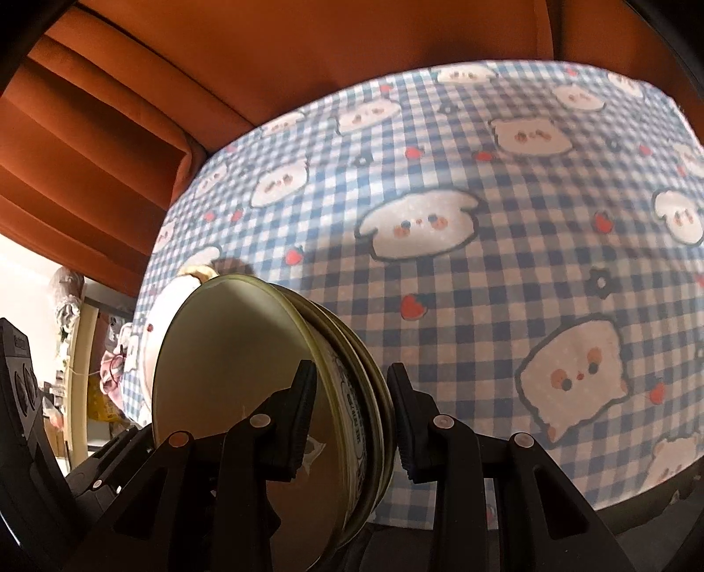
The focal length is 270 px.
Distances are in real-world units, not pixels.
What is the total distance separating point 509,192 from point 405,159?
0.12 m

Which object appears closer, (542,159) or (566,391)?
(566,391)

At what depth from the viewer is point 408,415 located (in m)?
0.08

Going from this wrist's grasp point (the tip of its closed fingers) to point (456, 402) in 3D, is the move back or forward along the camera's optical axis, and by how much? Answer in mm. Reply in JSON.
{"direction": "forward", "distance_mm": 51}

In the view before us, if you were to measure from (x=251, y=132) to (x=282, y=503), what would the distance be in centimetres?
59.6

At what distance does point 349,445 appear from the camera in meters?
0.07

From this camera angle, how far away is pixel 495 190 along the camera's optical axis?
0.711 feet

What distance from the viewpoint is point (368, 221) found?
0.26m

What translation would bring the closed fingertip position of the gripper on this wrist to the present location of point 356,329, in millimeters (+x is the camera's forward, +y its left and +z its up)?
(101, -4, 13)

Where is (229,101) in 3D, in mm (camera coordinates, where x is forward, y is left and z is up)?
(377, 232, 385)

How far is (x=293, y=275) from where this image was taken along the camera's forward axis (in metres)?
0.28

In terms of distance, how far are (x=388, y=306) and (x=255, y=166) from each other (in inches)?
13.66

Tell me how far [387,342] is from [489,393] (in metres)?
0.09

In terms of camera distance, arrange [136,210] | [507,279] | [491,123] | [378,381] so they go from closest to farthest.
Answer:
[378,381] < [507,279] < [491,123] < [136,210]

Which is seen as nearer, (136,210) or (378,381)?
(378,381)

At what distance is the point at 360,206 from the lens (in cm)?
27.4

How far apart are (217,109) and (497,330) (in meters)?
0.58

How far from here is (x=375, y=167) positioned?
0.28 metres

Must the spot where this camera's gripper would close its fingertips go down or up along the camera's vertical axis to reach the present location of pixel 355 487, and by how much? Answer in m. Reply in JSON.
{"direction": "down", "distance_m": 0.021}

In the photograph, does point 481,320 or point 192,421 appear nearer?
point 192,421

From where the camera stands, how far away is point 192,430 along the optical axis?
12.4cm

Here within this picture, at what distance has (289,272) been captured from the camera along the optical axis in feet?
0.93

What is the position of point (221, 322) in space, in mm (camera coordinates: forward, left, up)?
(123, 64, -10)

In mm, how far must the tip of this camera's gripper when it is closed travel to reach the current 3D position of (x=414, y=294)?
113

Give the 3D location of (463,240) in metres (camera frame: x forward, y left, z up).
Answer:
(0.217, -0.098, 0.053)

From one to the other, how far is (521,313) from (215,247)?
0.39 meters

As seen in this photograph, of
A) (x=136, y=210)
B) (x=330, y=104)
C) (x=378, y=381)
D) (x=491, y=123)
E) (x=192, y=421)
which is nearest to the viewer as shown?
(x=378, y=381)
